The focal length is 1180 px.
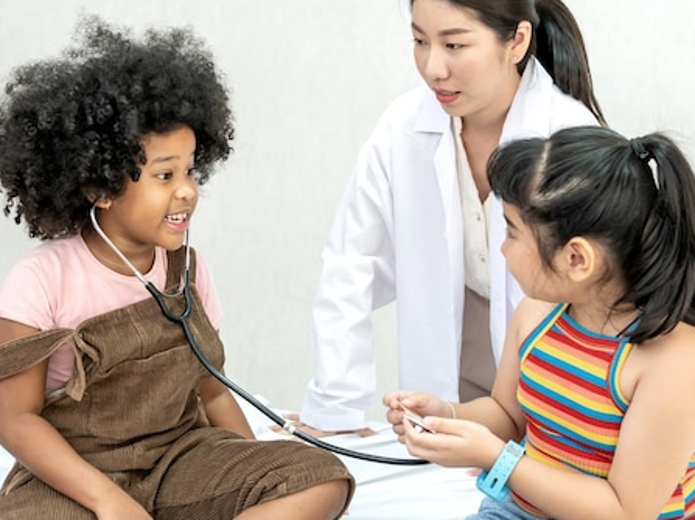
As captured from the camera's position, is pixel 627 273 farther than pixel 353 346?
No

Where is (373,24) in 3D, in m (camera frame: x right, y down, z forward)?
(0.06, -0.55, 2.78)

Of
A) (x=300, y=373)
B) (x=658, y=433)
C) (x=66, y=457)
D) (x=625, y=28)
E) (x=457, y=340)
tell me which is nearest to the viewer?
(x=658, y=433)

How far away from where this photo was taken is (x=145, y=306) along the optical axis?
1.76 meters

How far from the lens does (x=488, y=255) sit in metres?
2.11

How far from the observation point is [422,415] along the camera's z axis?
162 centimetres

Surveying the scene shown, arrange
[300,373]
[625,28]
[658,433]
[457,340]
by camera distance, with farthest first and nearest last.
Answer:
[300,373] > [625,28] > [457,340] > [658,433]

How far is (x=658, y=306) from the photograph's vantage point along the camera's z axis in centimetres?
140

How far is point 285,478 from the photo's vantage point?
1.66 meters

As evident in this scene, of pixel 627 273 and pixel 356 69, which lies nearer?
pixel 627 273

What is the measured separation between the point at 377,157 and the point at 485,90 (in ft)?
0.93

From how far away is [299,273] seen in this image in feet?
9.77

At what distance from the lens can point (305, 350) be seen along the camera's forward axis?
3.02 meters

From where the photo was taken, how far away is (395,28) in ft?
9.09

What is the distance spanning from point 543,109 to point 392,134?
0.29 meters

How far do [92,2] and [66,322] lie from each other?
153 centimetres

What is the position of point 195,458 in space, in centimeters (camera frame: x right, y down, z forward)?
(-23, 30, 177)

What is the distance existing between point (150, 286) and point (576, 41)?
870 millimetres

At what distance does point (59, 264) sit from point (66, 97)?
0.81ft

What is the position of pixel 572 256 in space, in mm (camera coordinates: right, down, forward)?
(269, -4, 1419)

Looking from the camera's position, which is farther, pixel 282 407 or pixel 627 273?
pixel 282 407

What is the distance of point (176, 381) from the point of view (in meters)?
1.78

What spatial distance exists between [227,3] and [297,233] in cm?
59
